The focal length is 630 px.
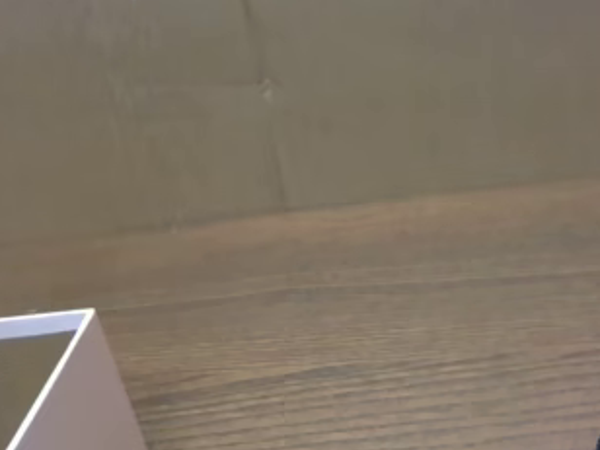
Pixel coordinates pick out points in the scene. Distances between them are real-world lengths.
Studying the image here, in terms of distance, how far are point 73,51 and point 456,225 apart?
1.276 feet

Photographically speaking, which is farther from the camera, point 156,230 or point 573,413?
point 156,230

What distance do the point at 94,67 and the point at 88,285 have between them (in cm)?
20.7

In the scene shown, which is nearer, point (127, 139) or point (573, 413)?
point (573, 413)

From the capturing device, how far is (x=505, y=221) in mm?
548

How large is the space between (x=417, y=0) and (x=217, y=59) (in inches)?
7.28

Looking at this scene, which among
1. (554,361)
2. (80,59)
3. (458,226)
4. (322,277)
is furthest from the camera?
(80,59)

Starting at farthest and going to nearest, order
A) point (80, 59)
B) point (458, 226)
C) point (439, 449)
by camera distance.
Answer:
point (80, 59) → point (458, 226) → point (439, 449)

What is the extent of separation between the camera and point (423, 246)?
1.749ft

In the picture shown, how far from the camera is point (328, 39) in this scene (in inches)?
22.35

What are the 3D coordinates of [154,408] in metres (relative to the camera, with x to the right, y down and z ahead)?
(-0.093, 0.117, 0.399)

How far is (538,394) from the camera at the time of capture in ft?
1.17

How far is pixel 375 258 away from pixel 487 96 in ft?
0.61

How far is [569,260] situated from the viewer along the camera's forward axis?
47.6 centimetres

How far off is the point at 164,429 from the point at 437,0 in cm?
40.8

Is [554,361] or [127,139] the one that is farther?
[127,139]

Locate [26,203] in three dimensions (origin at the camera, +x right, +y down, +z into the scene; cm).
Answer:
(-29.4, -2.3, 66.9)

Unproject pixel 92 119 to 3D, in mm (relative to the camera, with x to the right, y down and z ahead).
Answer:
(-205, -104, 621)

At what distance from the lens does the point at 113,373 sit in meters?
0.32

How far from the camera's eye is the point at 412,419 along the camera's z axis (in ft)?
1.16

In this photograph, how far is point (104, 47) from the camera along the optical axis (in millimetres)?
588

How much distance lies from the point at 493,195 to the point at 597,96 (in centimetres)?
12.3

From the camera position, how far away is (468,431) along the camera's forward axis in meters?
0.34
